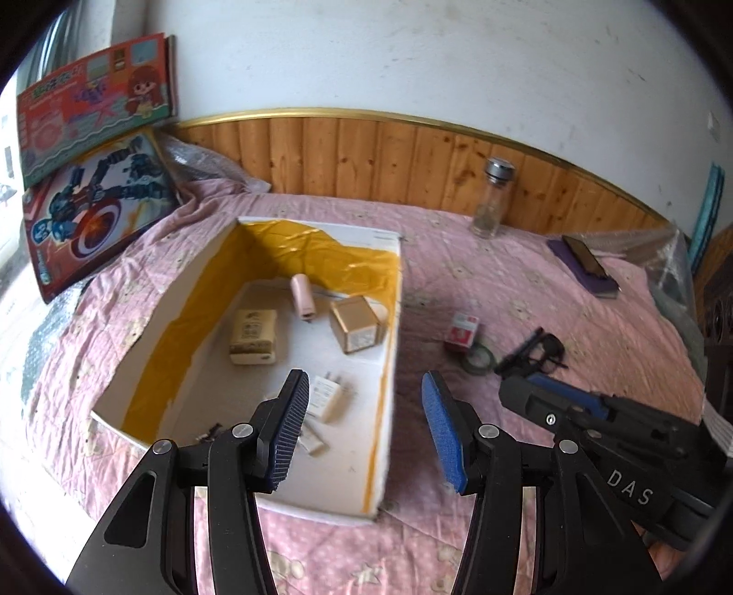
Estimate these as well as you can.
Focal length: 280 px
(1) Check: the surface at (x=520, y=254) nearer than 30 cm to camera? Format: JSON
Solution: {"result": false}
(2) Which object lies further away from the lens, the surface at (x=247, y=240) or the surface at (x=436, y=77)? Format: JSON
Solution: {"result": "surface at (x=436, y=77)"}
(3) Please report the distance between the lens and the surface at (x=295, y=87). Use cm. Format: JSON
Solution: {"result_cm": 51.6}
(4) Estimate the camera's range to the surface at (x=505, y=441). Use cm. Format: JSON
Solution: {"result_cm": 6.8}
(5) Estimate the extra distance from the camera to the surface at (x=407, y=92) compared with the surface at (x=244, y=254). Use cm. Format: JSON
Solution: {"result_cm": 12.0}
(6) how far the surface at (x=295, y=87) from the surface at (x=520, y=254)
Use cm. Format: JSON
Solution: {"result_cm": 65.5}
